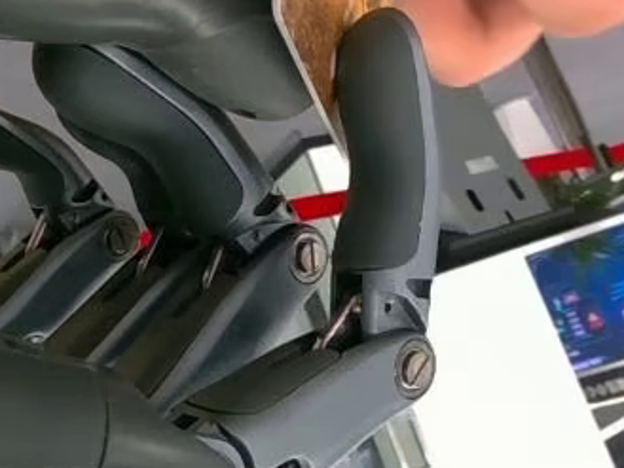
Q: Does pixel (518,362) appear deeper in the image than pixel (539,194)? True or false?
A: True
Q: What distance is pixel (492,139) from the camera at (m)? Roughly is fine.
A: 1.5
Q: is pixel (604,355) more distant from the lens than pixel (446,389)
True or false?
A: True
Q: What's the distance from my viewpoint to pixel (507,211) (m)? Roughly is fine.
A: 1.5
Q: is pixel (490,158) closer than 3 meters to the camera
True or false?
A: True
